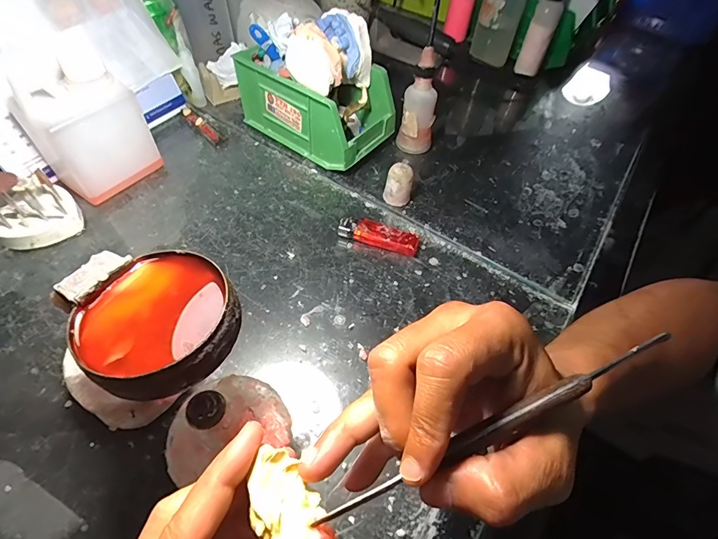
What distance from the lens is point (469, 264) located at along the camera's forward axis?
15.52 inches

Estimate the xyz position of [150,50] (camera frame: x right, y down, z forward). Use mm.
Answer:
(-241, -253, 453)

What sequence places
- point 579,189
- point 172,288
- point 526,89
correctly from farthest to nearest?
1. point 526,89
2. point 579,189
3. point 172,288

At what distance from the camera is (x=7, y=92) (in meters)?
0.37

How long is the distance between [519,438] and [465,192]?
1.103 feet

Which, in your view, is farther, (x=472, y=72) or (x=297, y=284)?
(x=472, y=72)

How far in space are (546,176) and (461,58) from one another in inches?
10.44

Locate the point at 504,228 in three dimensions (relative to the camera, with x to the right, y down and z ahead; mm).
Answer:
(156, -44, 422)

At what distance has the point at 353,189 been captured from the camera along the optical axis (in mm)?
450

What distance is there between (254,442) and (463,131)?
0.73 metres

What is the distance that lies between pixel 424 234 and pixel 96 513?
1.146 ft

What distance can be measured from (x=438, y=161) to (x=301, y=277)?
233 millimetres

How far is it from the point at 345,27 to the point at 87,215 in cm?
33.0

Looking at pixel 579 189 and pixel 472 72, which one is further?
pixel 472 72

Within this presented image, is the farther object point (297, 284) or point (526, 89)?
point (526, 89)

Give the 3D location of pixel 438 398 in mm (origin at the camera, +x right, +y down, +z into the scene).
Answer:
(30, 49, 149)

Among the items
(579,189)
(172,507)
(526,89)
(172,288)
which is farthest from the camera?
(526,89)

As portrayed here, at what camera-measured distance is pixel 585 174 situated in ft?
1.57

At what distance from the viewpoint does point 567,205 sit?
449 mm

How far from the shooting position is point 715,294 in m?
0.31

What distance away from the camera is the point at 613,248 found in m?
0.42

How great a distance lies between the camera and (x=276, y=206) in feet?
1.39

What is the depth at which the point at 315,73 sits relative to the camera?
406 mm
